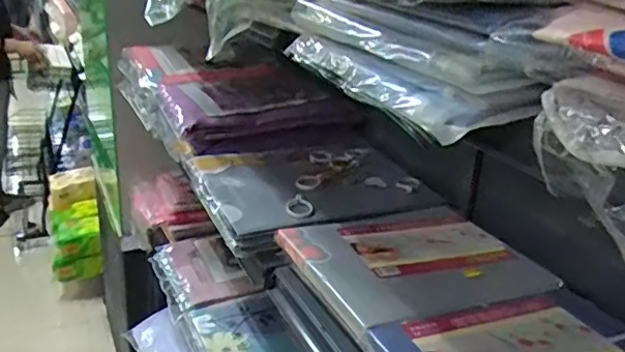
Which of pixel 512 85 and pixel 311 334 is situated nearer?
pixel 512 85

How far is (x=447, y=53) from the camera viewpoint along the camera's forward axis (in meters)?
0.396

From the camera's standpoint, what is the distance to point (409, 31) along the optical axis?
0.433 meters

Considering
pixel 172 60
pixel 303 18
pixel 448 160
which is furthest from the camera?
pixel 172 60

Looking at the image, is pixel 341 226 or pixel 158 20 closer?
pixel 341 226

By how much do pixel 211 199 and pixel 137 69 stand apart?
19.35 inches

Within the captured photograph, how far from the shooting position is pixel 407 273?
740 mm

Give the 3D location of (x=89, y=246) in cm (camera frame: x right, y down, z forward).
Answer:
(-101.0, 32.1, 268.5)

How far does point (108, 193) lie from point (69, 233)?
269mm

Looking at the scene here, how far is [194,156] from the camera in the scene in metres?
1.048

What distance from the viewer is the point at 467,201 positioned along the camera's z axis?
95.2 centimetres

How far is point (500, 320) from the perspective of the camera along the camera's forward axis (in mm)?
662

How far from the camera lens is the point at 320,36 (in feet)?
1.738

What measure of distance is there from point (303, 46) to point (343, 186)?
18.98 inches

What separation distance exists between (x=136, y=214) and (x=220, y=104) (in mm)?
648

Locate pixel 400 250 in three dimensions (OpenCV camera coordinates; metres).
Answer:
(0.118, 0.099, 0.789)

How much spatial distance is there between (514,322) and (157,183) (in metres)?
1.197

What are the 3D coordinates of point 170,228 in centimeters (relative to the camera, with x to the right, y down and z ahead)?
(-35.8, 13.2, 149.3)

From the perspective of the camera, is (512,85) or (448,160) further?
(448,160)

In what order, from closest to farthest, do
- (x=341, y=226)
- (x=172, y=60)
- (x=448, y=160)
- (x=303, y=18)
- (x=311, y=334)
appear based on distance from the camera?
(x=303, y=18) → (x=311, y=334) → (x=341, y=226) → (x=448, y=160) → (x=172, y=60)

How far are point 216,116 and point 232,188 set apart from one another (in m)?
0.174

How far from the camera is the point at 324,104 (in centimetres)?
124.8

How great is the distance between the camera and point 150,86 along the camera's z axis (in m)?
1.284
